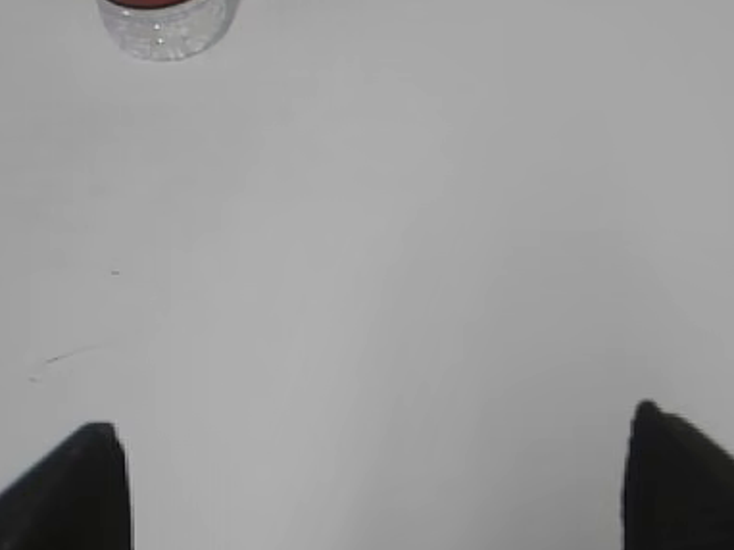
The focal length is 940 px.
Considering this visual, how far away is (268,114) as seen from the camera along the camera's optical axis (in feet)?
1.537

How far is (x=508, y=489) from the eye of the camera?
1.149 feet

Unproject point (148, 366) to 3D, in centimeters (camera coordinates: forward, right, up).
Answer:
(38.4, -8.8, -3.7)

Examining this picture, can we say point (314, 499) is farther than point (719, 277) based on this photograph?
No

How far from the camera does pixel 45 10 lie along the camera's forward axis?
51.6 centimetres

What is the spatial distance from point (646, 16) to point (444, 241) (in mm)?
190

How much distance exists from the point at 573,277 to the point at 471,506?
11.5 cm

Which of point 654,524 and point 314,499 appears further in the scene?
point 314,499

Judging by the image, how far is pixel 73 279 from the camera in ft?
1.347

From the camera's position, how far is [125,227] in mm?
427

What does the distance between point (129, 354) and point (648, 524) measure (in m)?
0.307

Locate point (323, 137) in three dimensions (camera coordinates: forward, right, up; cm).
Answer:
(45.8, -2.1, 6.7)

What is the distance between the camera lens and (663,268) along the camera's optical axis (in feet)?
1.338

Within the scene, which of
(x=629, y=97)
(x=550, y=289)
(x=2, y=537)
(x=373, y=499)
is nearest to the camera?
(x=2, y=537)

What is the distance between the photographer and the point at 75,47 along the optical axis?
1.637ft

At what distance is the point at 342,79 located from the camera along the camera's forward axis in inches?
18.95

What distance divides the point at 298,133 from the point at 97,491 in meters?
0.366

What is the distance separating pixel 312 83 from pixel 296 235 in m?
0.099

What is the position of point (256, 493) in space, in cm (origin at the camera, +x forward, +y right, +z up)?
(35.2, -4.1, -8.1)

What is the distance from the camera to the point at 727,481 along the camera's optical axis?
0.096 metres

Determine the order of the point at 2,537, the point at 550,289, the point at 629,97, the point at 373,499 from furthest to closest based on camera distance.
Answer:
the point at 629,97
the point at 550,289
the point at 373,499
the point at 2,537

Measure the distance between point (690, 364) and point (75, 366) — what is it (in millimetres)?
249

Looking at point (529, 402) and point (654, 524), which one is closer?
point (654, 524)
